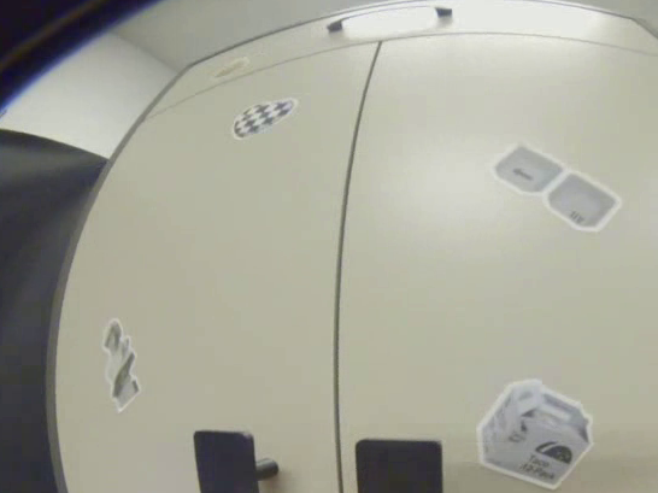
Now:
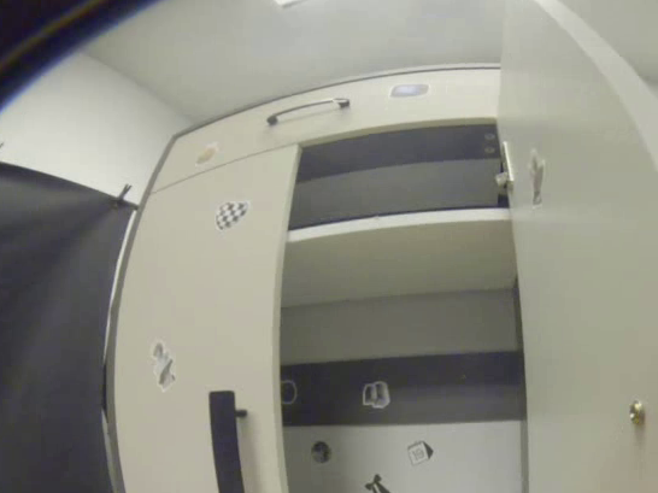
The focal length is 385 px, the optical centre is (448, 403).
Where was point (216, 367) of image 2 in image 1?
[211, 372]
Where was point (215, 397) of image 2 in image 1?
[208, 443]
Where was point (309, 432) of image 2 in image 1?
hidden
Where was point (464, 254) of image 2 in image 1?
hidden
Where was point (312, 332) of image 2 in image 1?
hidden
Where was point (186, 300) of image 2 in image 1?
[165, 249]
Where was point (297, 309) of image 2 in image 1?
hidden
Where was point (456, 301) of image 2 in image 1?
hidden
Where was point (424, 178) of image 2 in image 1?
hidden
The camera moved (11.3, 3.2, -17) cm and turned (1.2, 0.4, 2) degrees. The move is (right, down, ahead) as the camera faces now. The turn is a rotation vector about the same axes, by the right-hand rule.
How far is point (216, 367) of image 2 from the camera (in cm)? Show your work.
In image 1: (211, 372)
Lens distortion: too large to triangulate
Depth ≈ 34.0 cm
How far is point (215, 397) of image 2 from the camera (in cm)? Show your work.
In image 1: (208, 443)
Lens distortion: too large to triangulate
Depth ≈ 30.8 cm
